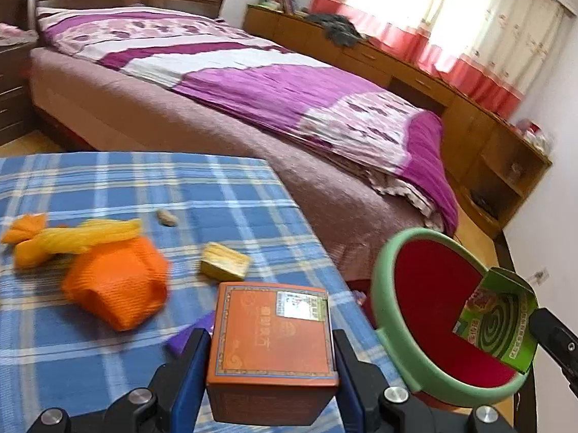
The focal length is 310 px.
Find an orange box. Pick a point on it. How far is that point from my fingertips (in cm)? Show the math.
Where the fingertips would meet: at (271, 337), depth ≈ 13.1 cm
Orange box: at (271, 366), depth ≈ 9.7 cm
Forward = object depth - fingertip depth = 9.7 - 13.1 = -3.4 cm
Right of the fingertips ≈ 0.0 cm
Down from the fingertips ≈ 0.1 cm
Distance = √(forward² + right² + down²) = √((-3.4)² + 0.0² + 0.1²) = 3.4 cm
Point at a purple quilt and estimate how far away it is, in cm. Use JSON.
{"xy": [291, 81], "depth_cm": 117.4}
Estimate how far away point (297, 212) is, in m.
0.394
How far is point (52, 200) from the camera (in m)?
0.272
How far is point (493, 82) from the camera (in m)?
2.178
